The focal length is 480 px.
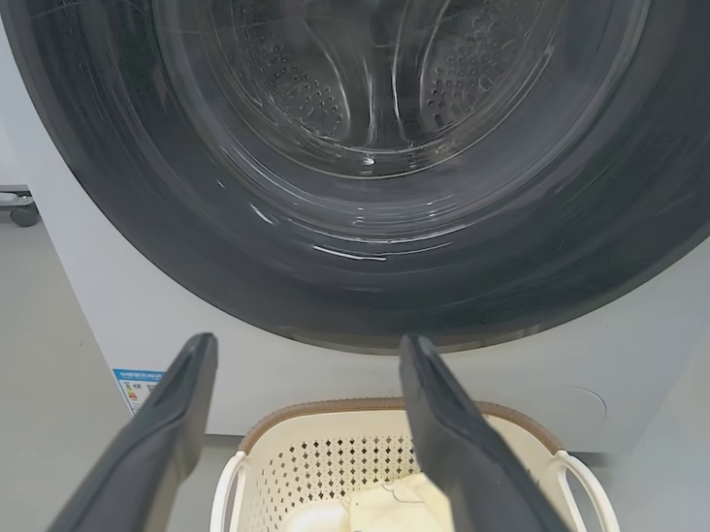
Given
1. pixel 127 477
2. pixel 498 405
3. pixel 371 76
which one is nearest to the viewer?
pixel 127 477

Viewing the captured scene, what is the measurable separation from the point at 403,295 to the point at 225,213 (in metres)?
0.151

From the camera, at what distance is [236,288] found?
0.382 meters

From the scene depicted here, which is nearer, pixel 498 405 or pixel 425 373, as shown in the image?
pixel 425 373

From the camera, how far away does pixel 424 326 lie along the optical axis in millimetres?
390

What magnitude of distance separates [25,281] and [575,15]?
955 millimetres

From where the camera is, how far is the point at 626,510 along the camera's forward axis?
0.516 metres

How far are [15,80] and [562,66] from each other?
1.240 ft

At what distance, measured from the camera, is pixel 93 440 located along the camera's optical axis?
566mm

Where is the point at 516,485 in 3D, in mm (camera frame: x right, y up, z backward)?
(22, -31, -68)

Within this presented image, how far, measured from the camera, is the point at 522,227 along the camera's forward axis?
353 millimetres

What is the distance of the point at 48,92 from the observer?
0.978 feet

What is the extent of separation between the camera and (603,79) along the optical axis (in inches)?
12.69

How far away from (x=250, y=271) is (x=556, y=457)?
0.295m

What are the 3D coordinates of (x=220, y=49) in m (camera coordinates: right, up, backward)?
(-0.095, 0.153, -0.334)

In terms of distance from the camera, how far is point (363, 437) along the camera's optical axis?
47.1 cm

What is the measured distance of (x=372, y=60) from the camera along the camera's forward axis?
0.359m

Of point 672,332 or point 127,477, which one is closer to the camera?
point 127,477

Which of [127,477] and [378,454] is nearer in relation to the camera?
[127,477]

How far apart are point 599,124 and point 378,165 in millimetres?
156

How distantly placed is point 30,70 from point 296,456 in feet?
1.291

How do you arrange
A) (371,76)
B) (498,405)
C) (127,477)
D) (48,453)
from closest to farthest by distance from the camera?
(127,477)
(371,76)
(498,405)
(48,453)

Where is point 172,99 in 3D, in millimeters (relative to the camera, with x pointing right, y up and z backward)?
(-129, 118, -329)
